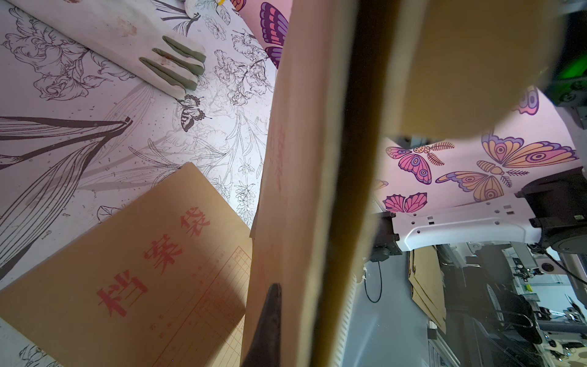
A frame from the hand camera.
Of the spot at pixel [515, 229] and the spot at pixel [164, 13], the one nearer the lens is the spot at pixel [515, 229].
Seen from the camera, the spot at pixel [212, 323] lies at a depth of 11 in.
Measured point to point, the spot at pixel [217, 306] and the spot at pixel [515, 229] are 19 in apart.
